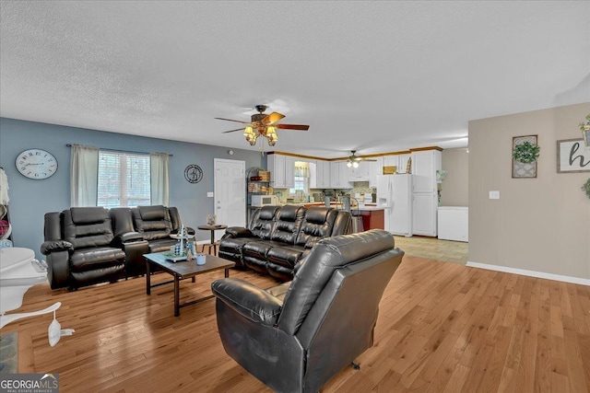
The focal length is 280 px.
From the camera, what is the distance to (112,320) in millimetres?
2701

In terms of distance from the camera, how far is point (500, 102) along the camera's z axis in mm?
3725

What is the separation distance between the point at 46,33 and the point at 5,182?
3.43m

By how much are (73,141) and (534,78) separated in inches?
269

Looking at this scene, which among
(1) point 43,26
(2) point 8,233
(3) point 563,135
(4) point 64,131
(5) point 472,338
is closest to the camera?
(2) point 8,233

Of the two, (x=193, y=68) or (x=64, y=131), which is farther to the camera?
(x=64, y=131)

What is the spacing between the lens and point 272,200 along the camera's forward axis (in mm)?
7613

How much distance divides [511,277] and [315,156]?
6.06 metres

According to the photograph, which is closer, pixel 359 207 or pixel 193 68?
pixel 193 68

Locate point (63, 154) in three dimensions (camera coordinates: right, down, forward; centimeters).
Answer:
(-405, -74, 486)

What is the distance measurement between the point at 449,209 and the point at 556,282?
3.20 metres

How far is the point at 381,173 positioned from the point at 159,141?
607 centimetres

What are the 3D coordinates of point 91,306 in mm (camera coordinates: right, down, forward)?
(-2227, 1202, 3051)

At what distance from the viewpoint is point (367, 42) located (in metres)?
2.25

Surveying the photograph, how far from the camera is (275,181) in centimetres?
797

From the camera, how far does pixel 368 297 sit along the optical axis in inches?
67.2

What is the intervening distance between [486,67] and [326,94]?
1.63m

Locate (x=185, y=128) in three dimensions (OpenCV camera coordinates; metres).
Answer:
(-2.01, -1.25, 5.12)

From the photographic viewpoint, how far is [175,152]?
631 centimetres

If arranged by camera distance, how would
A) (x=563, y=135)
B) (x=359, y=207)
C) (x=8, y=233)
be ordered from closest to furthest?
(x=8, y=233) < (x=563, y=135) < (x=359, y=207)

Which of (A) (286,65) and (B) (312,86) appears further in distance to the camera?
(B) (312,86)

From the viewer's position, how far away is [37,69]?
2686 millimetres

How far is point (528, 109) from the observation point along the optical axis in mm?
4047
